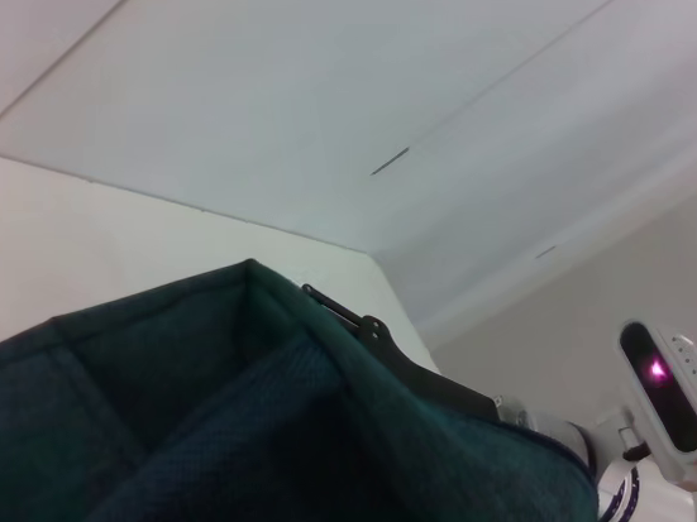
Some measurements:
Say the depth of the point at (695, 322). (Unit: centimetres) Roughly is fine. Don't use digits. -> One hundred fifty-six centimetres.
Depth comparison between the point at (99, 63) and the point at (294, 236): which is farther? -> The point at (294, 236).
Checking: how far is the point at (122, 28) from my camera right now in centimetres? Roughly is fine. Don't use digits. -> Forty-one centimetres.
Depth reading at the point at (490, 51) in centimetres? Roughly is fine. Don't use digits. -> Sixty-three centimetres.
